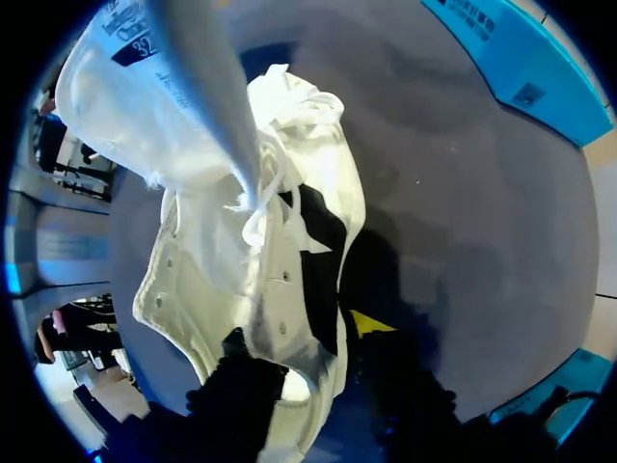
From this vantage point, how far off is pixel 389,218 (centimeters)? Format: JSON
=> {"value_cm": 15.6}
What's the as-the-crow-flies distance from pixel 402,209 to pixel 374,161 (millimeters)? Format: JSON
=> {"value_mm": 47}
